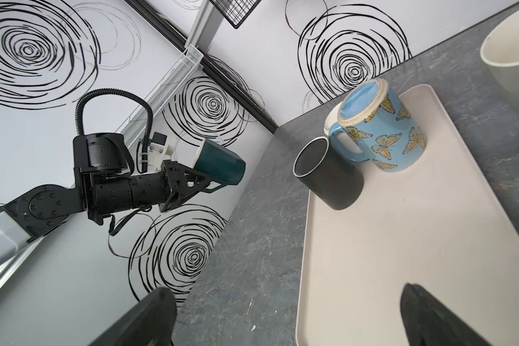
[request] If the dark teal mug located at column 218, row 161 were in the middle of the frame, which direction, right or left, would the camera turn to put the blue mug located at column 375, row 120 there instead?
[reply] right
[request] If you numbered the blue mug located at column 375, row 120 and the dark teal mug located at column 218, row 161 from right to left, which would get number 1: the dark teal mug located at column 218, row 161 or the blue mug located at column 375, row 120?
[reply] the blue mug
